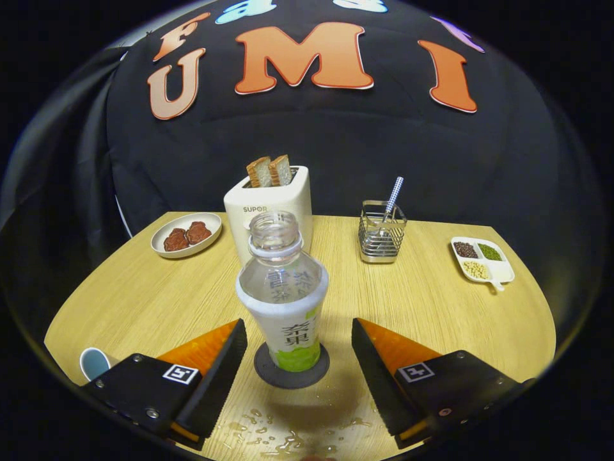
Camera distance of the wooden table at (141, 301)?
28.4 cm
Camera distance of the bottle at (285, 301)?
10.7 cm
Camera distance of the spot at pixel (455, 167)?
40.4 cm
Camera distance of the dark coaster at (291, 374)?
17.7 cm
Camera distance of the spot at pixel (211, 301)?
29.4 cm
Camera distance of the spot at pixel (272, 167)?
32.3 cm
